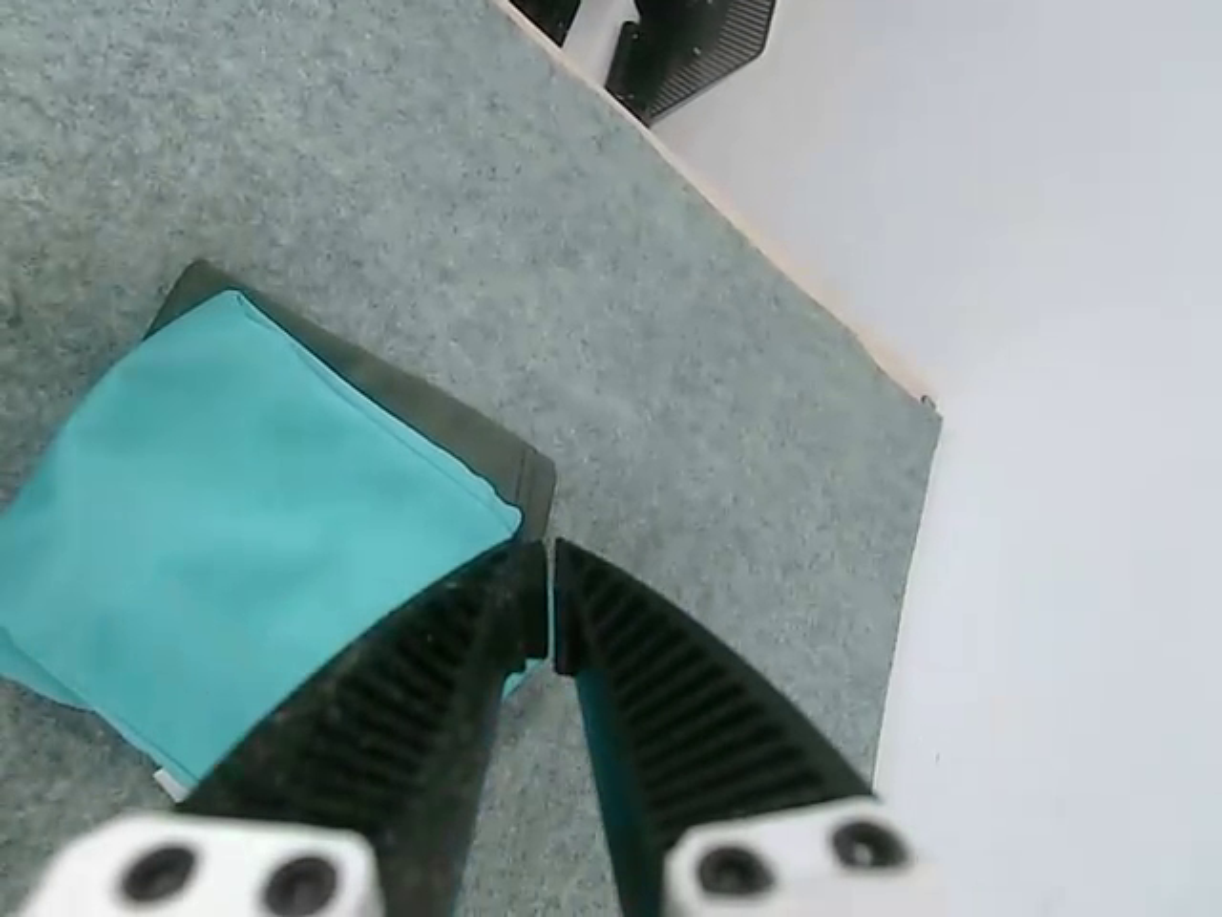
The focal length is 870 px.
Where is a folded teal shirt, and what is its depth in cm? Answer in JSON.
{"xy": [230, 516], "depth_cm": 28.7}
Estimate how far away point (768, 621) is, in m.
0.48
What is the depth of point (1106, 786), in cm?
43.0
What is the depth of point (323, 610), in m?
0.30
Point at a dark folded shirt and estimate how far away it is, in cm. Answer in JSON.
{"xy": [449, 419], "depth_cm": 36.2}
